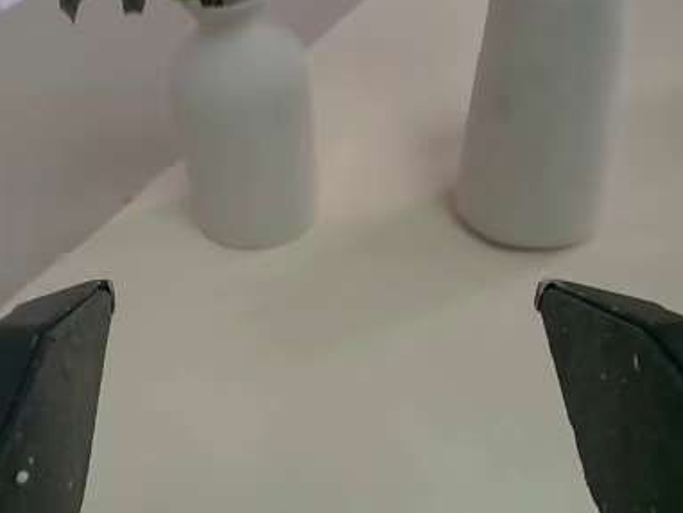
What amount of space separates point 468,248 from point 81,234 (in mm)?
229

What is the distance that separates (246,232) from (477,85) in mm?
144

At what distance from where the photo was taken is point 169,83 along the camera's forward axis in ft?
1.165

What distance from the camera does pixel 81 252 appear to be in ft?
1.342

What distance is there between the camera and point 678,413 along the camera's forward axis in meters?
0.075

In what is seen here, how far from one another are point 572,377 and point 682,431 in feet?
0.086

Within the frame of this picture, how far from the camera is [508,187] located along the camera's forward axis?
0.366 m

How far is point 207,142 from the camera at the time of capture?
36.2cm

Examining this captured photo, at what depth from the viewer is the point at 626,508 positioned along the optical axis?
0.086 m

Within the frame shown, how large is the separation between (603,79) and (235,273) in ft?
0.669

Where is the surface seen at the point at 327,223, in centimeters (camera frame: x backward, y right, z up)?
(-41.4, -0.9, 1.9)

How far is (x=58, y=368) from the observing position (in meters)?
0.073

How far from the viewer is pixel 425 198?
0.423 metres

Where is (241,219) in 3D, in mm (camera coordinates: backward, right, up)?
(-392, -56, 20)

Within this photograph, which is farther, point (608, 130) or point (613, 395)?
point (608, 130)

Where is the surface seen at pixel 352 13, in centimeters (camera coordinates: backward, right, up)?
(-62.2, 0.8, 21.2)

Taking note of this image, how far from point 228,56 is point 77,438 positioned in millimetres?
282

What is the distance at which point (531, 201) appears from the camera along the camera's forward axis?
36.7cm

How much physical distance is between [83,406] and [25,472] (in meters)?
0.021

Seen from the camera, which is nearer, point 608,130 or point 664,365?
point 664,365
